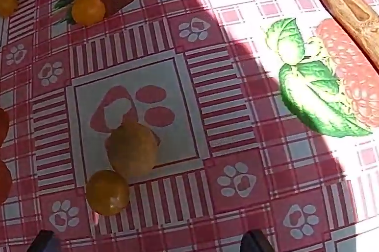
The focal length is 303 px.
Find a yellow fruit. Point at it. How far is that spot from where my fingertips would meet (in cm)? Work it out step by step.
Where the fingertips would meet: at (151, 240), depth ≈ 12.9 cm
Yellow fruit: at (107, 192), depth ≈ 14.6 cm
Forward = object depth - fingertip depth = 14.6 - 12.9 = 1.7 cm
Right of the fingertips ≈ -2.1 cm
Down from the fingertips ≈ -1.9 cm
Distance = sqrt(forward^2 + right^2 + down^2) = sqrt(1.7^2 + (-2.1)^2 + (-1.9)^2) = 3.3 cm
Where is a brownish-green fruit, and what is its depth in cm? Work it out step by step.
Pixel: (133, 148)
Edges: (113, 131), (151, 169)
Apparent size = sqrt((151 - 113)^2 + (169 - 131)^2) = 54 px
Physical size ≈ 2.7 cm
Depth = focal length * physical size / apparent size = 303 * 2.7 / 54 = 15.2 cm
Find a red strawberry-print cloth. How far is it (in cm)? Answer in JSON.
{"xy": [206, 87], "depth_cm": 16.1}
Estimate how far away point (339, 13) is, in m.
0.144
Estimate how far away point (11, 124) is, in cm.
18.7
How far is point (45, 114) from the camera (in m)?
0.181
